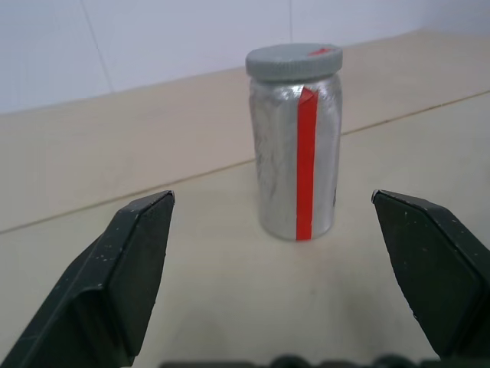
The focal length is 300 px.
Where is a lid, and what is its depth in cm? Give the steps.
Location: (293, 60)
Endpoints: (245, 62), (341, 62)
Apparent size = 341 - 245 = 96 px
Physical size: about 4.7 cm
Depth = focal length * physical size / apparent size = 300 * 4.7 / 96 = 14.7 cm
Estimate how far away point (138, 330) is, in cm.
6.9
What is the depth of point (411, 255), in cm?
8.1
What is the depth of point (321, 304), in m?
0.15
